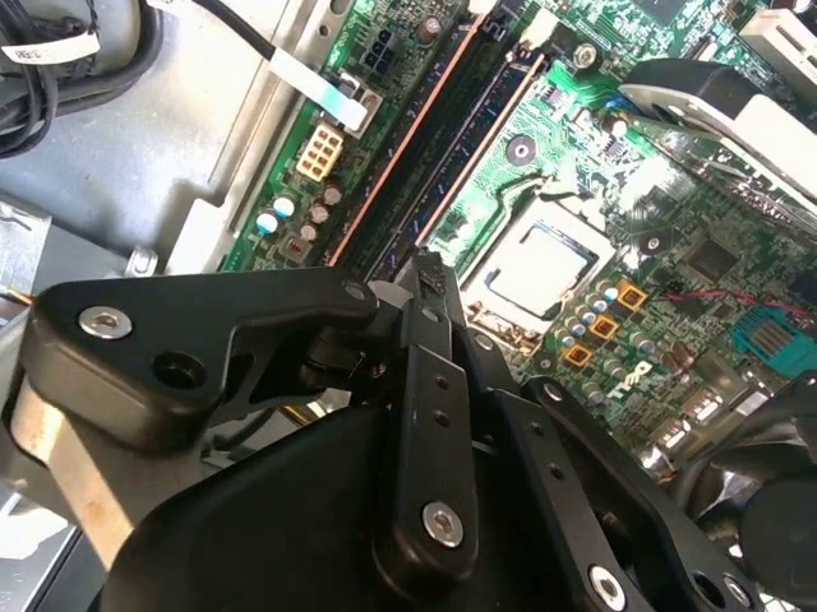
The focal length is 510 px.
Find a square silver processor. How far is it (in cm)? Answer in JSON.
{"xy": [549, 254], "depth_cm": 21.7}
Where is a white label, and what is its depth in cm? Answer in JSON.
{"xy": [69, 50], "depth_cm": 15.2}
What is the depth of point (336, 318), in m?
0.10
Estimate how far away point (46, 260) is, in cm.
19.3
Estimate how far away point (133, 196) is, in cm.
21.7
